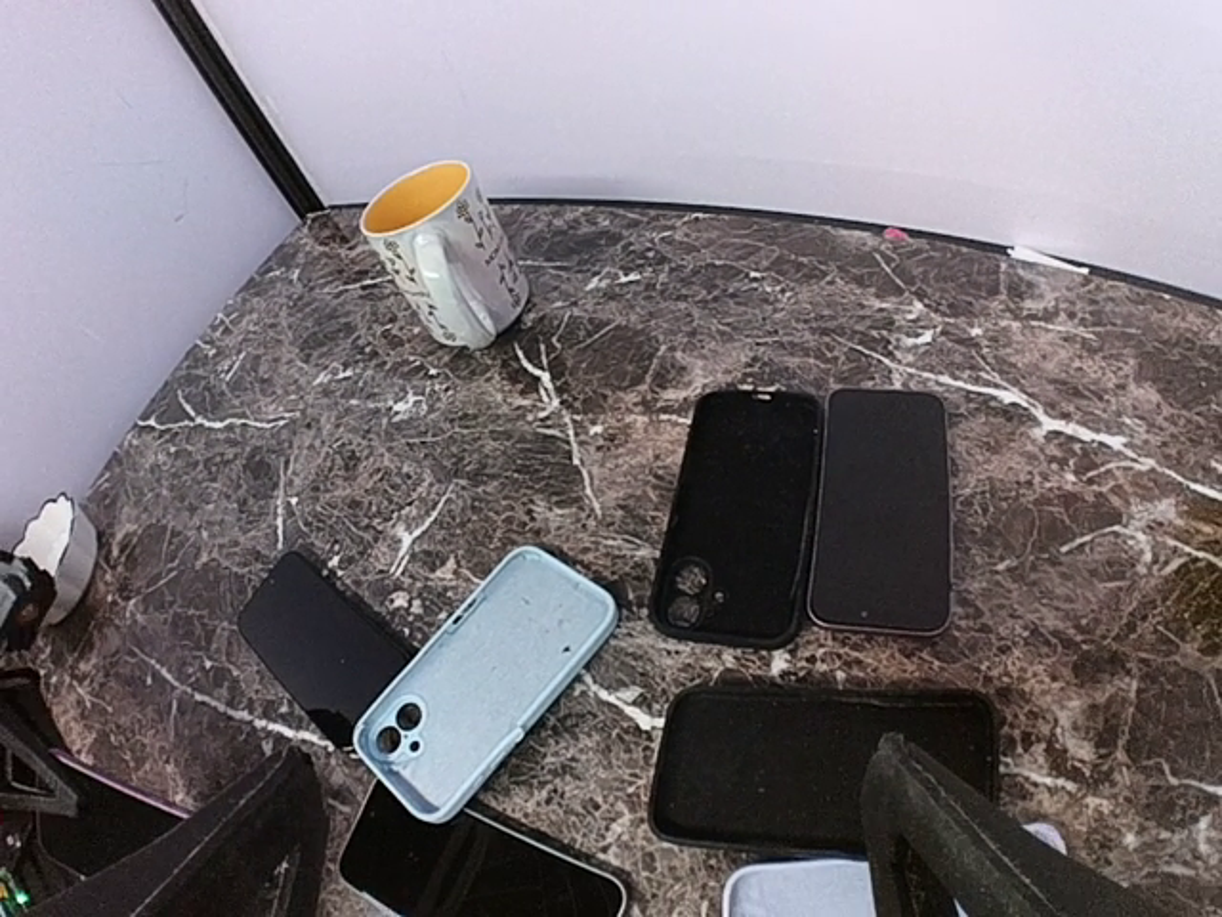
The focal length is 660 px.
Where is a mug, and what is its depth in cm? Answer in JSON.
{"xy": [430, 224], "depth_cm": 39.3}
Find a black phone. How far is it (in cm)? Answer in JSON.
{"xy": [881, 572], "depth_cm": 29.2}
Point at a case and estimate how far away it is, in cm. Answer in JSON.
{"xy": [447, 721], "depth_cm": 31.3}
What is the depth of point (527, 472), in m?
0.40
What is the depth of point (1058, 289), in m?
0.36
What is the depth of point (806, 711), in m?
0.27
